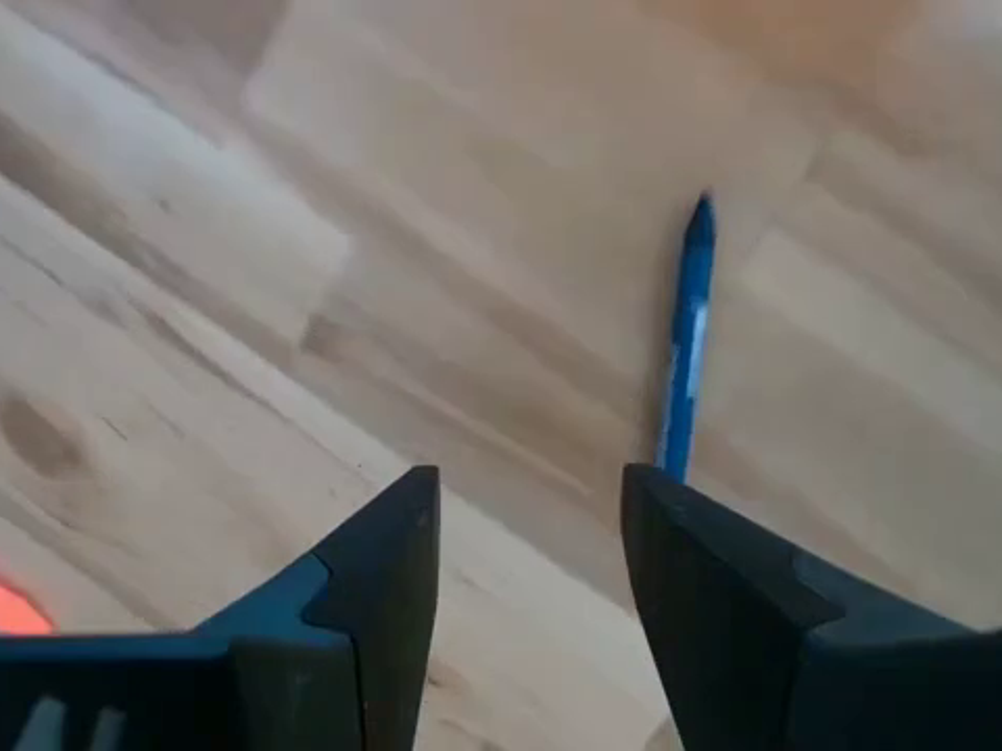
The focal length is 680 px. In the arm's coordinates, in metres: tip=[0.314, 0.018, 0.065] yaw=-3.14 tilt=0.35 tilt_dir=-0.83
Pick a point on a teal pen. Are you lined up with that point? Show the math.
Teal pen: pixel (700, 236)
Where the gripper would land: (579, 417)
Error right in the image ≈ 0.029 m
Error up in the image ≈ 0.048 m
Image right, in the arm's axes = (cos(yaw), sin(yaw)) = (cos(-3.14), sin(-3.14)) = (-1.000, -0.002)
Image up, in the arm's axes = (-sin(yaw), cos(yaw)) = (0.002, -1.000)
Move = error right × image right + error up × image up = 0.029 × (-1.000, -0.002) + 0.048 × (0.002, -1.000) = (-0.029, -0.048) m
Goal = tip + move = (0.314, 0.018) + (-0.029, -0.048) = (0.285, -0.030) m
Distance to move = √((-0.029)² + (-0.048)²) = 0.056 m
Lined up (within 0.02 m)? 0.056 ≥ 0.02, so no
